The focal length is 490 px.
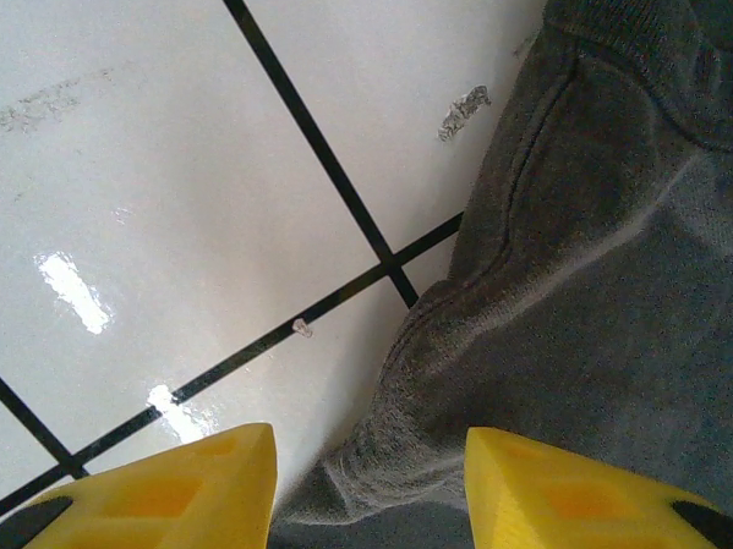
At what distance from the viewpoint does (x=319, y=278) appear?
0.416 ft

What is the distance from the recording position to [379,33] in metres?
0.12

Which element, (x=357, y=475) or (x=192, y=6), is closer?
(x=192, y=6)

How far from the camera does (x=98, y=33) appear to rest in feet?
0.35

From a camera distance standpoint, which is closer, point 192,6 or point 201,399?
point 192,6

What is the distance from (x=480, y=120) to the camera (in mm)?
125

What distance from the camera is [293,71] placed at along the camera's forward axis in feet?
0.38

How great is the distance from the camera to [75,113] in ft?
0.36

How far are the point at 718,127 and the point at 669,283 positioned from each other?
0.05m

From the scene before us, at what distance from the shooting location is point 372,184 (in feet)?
0.41

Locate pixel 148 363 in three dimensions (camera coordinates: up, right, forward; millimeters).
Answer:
(-23, -56, 125)

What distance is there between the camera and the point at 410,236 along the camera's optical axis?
5.05 inches

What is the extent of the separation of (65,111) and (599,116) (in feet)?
0.43

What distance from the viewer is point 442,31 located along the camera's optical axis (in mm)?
118

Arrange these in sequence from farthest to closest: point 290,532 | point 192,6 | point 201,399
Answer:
point 290,532 > point 201,399 > point 192,6

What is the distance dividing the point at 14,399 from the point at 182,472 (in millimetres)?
79

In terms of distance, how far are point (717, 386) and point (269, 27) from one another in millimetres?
178

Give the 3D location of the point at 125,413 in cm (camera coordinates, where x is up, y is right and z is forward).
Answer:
(-3.7, -6.3, 12.6)

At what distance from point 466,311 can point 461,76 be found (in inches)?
2.38

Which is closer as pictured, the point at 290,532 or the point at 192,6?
the point at 192,6

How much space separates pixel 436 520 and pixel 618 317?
88mm

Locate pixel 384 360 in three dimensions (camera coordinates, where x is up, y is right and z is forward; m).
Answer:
(-0.024, 0.005, 0.134)

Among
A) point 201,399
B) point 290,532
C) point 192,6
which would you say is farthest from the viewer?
point 290,532
